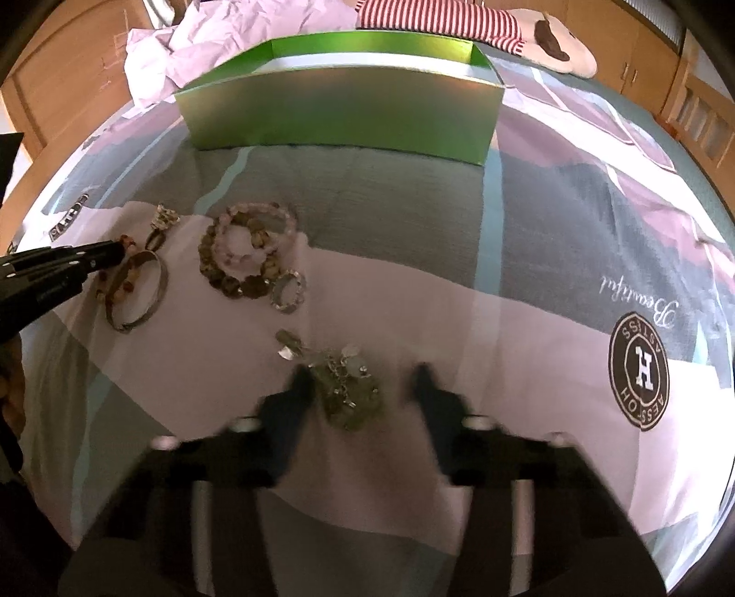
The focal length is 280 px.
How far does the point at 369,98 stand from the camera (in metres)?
0.161

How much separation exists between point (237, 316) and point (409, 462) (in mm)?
109

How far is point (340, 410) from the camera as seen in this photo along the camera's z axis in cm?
11.5

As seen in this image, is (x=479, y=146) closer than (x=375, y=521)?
No

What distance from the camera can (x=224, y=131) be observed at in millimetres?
200

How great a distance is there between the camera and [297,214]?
169mm

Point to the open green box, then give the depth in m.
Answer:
(340, 109), 0.173 m

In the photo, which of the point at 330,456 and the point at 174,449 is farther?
the point at 330,456

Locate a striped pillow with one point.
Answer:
[440, 23]

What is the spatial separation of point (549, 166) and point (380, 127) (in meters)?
0.157

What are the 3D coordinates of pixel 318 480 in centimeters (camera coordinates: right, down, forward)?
(-1.9, 7.7, 10.1)

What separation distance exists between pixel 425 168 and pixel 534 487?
0.655 ft

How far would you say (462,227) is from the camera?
16.2 centimetres

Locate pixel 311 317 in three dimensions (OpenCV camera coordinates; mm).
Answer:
(-26, 9, 136)

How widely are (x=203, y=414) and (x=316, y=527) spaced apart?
74 millimetres

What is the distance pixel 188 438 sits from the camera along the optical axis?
0.107 metres

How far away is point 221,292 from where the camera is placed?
0.474 ft

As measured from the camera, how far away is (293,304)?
140 millimetres

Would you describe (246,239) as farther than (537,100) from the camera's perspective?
No
